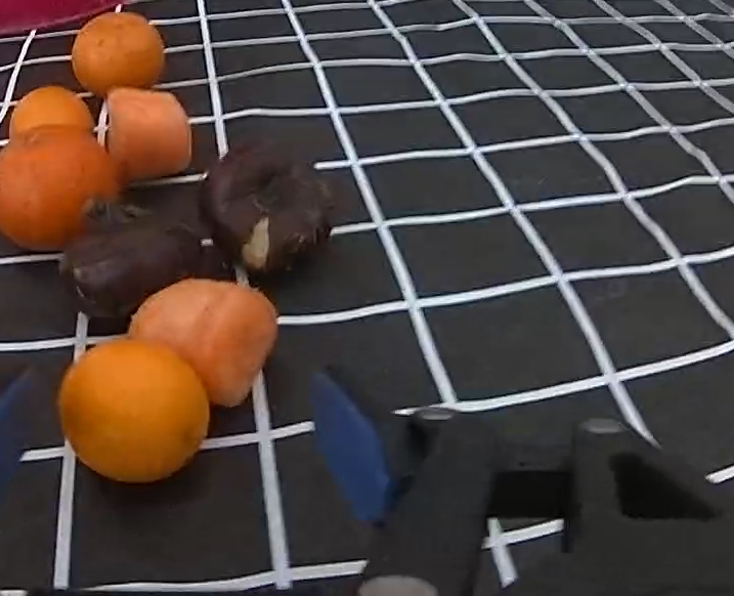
What depth does the camera see point (109, 352) at? Answer: roughly 15.9 centimeters
How far back from point (166, 472) is point (128, 3) along the optical axis? Answer: roughly 23.3 centimeters
What depth would a depth sensor at the camera report for point (412, 355)? Answer: roughly 20.1 centimeters
Is point (641, 150) more remote from the camera than point (240, 531)? Write 1 for yes and 0 for no. Answer: 1
Now find how far point (166, 472) is from point (641, 150). Answer: roughly 22.0 centimeters
Taking 30 centimeters as the threshold, is point (547, 338) beyond it from the camera? Write 1 for yes and 0 for no. Answer: 0
